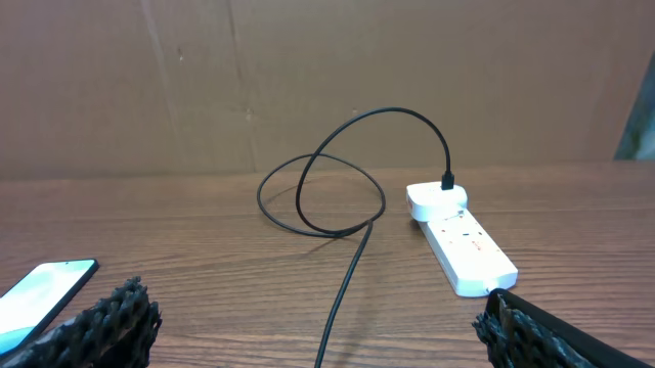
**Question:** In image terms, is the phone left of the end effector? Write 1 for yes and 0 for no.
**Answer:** 1

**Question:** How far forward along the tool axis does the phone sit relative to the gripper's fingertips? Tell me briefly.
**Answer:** I'd say 7.7 in.

